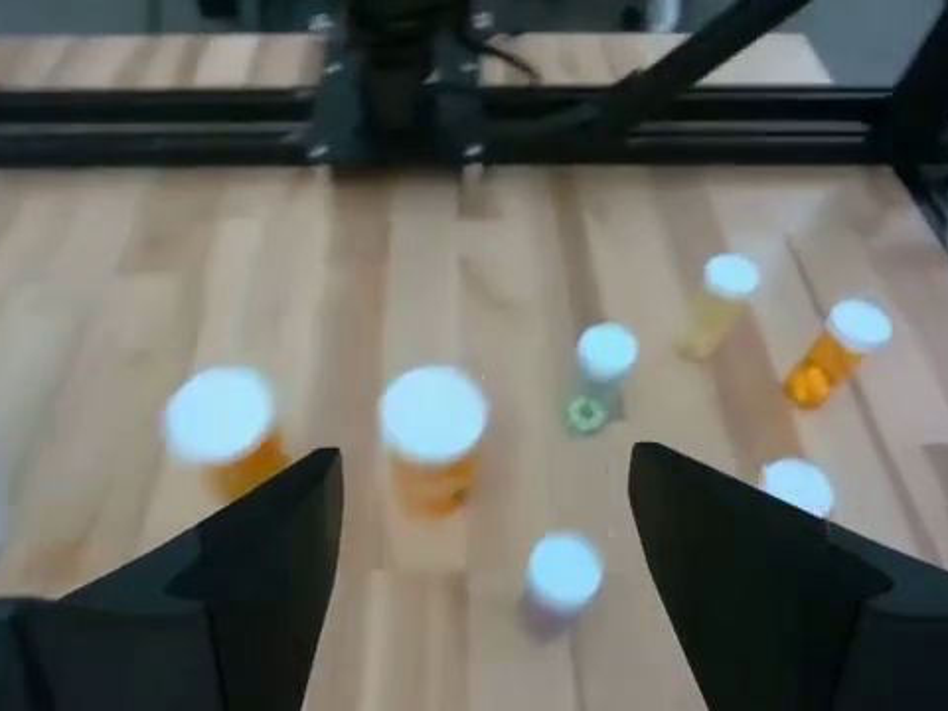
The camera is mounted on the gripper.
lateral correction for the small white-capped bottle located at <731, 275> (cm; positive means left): -14.4
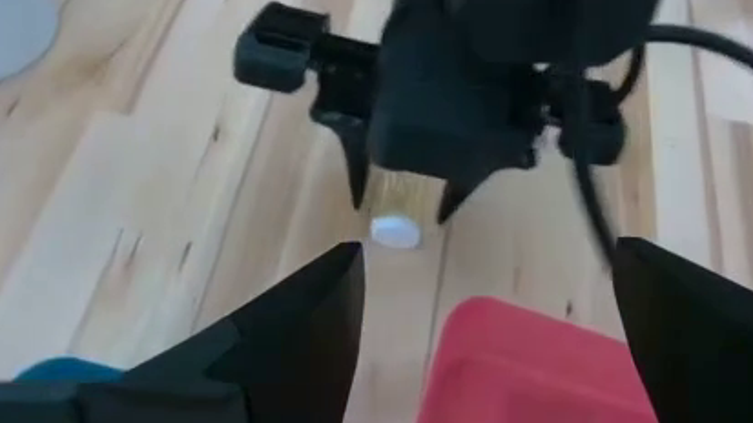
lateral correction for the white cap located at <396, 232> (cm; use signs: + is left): 3.2
